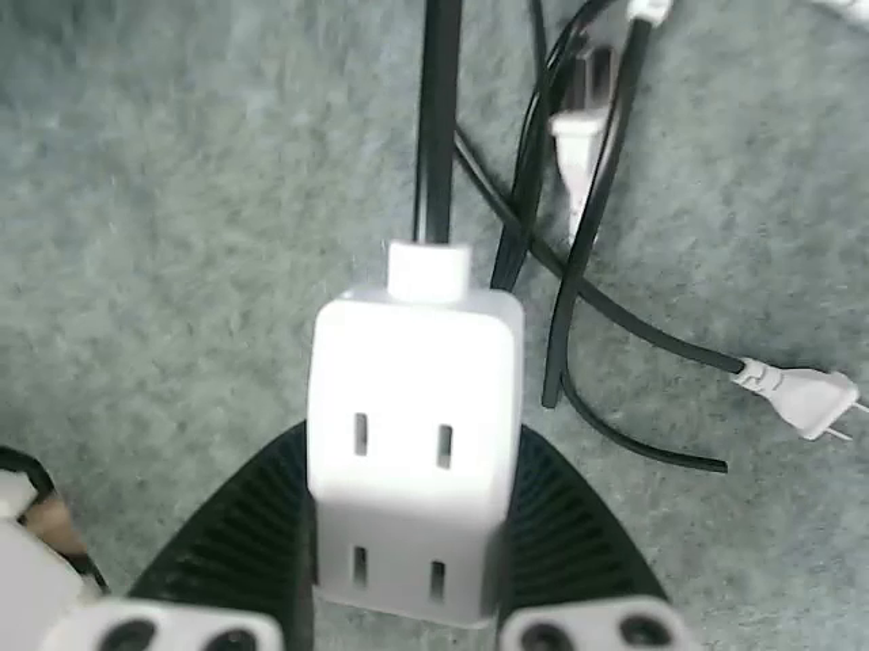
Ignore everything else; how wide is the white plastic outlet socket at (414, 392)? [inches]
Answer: My estimate is 1.4 in.
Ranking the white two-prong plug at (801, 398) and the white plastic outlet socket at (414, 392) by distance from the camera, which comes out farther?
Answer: The white two-prong plug sits farther back.
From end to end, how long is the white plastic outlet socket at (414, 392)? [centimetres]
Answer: I'd guess 6.6 cm.
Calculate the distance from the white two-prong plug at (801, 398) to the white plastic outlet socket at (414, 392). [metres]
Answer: They're about 0.170 m apart.
